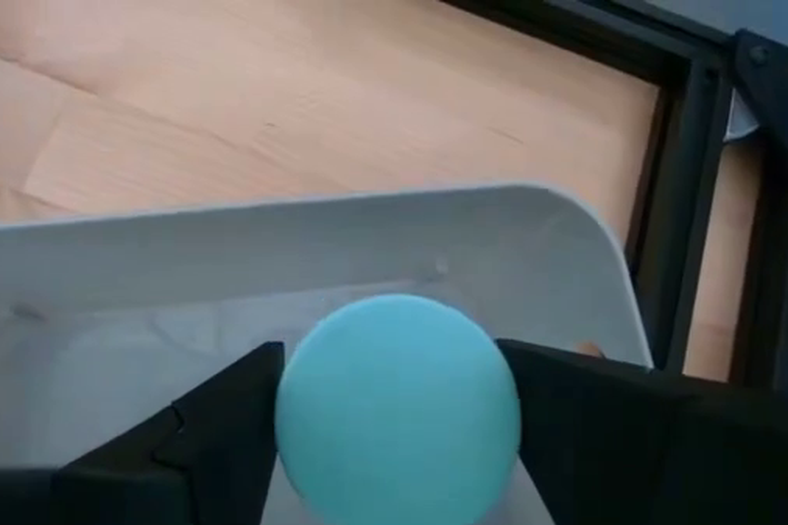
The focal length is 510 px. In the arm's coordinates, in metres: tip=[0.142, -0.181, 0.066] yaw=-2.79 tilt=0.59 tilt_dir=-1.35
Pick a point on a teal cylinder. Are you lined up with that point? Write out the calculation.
Teal cylinder: at (396, 418)
Going straight down, the gripper lands at: (397, 366)
Gap right in the image ≈ -0.004 m
Gap up in the image ≈ -0.010 m
Image right, in the arm's axes = (cos(yaw), sin(yaw)) = (cos(-2.79), sin(-2.79)) = (-0.939, -0.344)
Image up, in the arm's axes = (-sin(yaw), cos(yaw)) = (0.344, -0.939)
Move = gap right * image right + gap up * image up = -0.004 * (-0.939, -0.344) + (-0.010) * (0.344, -0.939) = (0.000, 0.011) m
New position = tip + move = (0.142, -0.181) + (0.000, 0.011) = (0.142, -0.170) m
Distance to move = sqrt(0.000^2 + 0.011^2) = 0.011 m
Lined up (within 0.02 m)? 0.011 < 0.02, so yes
